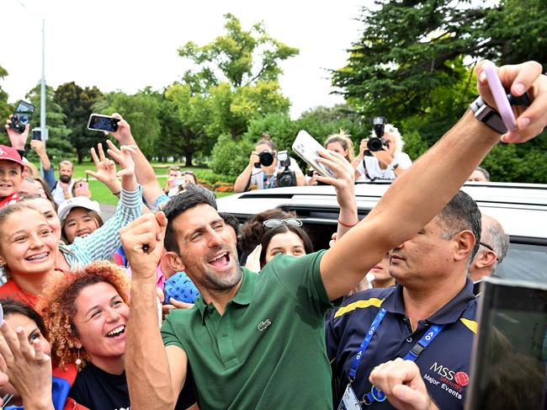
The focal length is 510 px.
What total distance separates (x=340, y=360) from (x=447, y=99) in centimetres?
2300

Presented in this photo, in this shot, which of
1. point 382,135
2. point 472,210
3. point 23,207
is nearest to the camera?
point 472,210

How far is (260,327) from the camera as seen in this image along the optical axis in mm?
1874

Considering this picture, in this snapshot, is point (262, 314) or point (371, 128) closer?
point (262, 314)

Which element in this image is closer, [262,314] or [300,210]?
[262,314]

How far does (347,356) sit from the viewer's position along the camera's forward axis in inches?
89.1

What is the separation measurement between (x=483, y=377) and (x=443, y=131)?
74.0ft

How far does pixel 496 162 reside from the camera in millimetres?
18938

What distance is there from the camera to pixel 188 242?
2.21m

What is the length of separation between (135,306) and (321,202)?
2.24 metres

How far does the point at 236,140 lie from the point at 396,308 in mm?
45099

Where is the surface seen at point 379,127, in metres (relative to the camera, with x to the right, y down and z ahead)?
(1.26, -0.92, 6.09)

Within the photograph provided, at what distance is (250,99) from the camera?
150 feet

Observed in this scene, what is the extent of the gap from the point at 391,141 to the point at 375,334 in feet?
13.5

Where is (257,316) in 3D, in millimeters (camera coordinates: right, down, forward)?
(-61, 417, 1904)

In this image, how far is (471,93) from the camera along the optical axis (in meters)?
24.9

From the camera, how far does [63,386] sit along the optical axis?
208cm

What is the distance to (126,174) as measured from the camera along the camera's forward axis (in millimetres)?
3367

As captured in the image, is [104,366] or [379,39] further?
[379,39]

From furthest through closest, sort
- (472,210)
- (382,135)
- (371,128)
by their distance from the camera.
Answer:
1. (371,128)
2. (382,135)
3. (472,210)

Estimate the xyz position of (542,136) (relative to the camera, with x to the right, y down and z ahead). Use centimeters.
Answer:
(1017, -258, 1933)

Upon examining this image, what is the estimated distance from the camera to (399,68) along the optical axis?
2291 centimetres

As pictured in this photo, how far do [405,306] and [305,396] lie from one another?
0.67 metres
